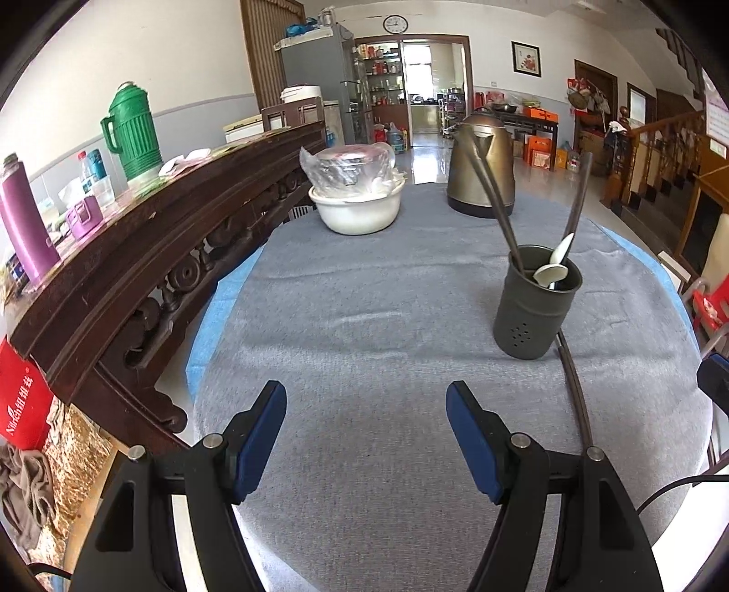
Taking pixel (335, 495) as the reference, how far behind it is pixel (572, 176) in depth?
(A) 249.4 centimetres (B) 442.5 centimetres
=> A
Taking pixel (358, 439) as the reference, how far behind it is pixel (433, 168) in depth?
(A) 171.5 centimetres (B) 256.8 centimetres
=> B
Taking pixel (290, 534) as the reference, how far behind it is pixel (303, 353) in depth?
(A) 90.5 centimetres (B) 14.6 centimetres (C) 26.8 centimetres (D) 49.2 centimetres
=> B
